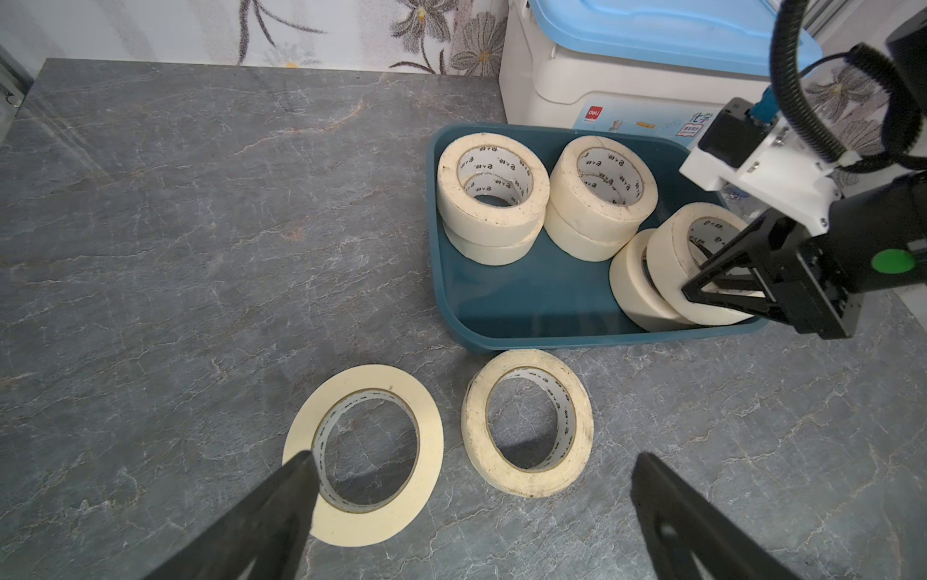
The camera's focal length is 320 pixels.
finger-to-art tape roll at x=349, y=524 gap ... 18.5 cm
